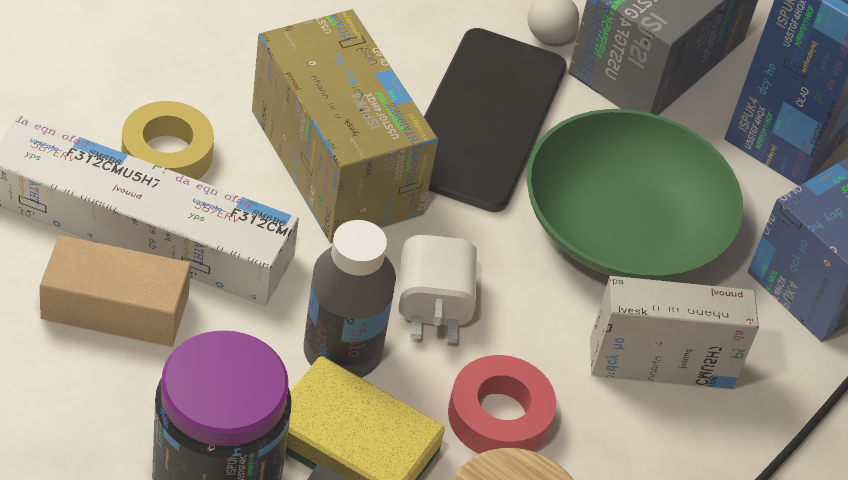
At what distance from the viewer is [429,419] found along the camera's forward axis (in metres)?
1.121

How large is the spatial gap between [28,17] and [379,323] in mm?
366

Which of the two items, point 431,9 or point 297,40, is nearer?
point 297,40

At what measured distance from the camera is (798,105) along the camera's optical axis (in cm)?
126.9

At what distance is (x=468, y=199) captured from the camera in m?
1.258

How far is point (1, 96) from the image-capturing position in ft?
4.172

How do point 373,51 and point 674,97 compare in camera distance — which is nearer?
point 373,51

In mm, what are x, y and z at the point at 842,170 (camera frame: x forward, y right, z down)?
(1223, 262, -43)

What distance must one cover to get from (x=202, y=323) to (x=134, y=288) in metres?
0.053

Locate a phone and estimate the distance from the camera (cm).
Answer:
(489,116), 130.5 cm

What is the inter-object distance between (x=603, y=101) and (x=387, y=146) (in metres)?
0.213

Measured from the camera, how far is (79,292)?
1.137m

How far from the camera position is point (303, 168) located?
48.49 inches

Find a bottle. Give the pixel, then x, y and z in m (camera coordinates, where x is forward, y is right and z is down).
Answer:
(351, 299), at (1.106, -0.041, 0.034)

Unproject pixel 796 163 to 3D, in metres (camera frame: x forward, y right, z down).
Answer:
(1.300, 0.247, -0.051)

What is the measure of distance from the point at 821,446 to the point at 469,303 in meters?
0.228

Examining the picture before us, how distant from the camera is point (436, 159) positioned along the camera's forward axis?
50.15 inches

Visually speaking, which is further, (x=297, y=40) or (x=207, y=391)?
(x=297, y=40)

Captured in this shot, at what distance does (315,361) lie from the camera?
3.738 ft
